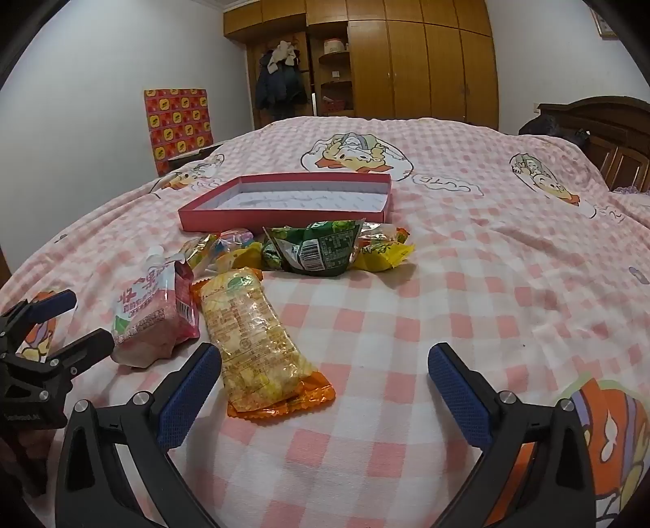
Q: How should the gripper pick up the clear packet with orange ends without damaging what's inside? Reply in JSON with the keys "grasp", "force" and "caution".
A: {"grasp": "close the jaws across the middle of the packet from its two long sides", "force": "gentle", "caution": "avoid squeezing hard, as the contents may crumble or the wrapper may tear"}
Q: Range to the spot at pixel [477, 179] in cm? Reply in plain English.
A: About 44.9cm from the camera.
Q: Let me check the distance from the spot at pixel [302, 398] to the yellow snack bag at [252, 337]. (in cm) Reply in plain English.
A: 3.9cm or so.
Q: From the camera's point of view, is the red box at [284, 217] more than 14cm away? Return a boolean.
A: true
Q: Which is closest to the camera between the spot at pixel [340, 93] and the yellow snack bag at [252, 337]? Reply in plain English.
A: The nearer one is the yellow snack bag at [252, 337].
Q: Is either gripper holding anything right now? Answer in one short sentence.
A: No, the jaws of both grippers are open and empty.
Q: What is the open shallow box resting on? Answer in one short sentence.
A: It is resting on a bed covered with a pink and white checked sheet.
